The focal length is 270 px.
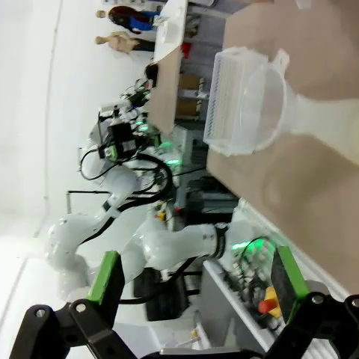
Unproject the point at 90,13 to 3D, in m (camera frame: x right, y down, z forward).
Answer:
(-1.469, -2.740, 3.727)

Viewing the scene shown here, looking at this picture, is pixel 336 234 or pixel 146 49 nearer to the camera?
pixel 336 234

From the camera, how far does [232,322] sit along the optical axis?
0.91 metres

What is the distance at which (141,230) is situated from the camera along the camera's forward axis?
88.4 centimetres

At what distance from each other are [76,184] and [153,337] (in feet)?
11.98

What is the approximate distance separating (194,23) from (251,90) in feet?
12.10

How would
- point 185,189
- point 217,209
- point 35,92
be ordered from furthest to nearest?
point 35,92 → point 217,209 → point 185,189

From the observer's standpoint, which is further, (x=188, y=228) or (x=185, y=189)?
(x=185, y=189)

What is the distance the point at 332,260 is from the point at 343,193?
121 millimetres

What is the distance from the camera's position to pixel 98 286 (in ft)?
0.36

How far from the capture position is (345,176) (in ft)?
1.34

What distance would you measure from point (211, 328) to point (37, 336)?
1.18 m

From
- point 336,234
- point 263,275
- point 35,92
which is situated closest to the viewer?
point 336,234

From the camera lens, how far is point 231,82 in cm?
82.5

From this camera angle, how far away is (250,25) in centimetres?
71.4

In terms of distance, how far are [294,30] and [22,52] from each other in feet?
14.67

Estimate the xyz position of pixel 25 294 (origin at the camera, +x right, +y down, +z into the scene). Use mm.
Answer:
(-1806, 1334, 2626)

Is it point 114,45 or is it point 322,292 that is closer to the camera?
point 322,292

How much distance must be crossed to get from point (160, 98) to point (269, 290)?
1.72 metres

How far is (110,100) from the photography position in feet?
14.02

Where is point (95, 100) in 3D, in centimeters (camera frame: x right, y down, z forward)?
(-136.9, -129.4, 419.2)

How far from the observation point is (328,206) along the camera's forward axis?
444mm

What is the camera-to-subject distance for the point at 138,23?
12.110ft
